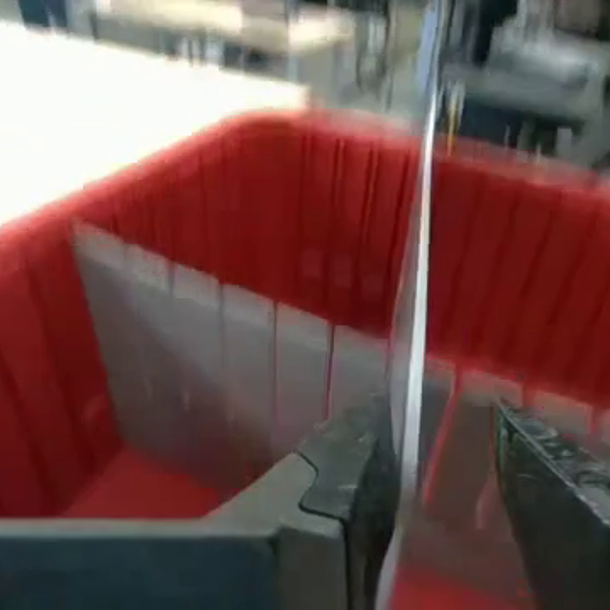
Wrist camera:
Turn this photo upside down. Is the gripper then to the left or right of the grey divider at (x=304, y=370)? left
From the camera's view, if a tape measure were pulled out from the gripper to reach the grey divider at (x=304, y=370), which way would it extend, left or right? left
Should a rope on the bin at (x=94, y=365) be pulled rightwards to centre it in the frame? yes
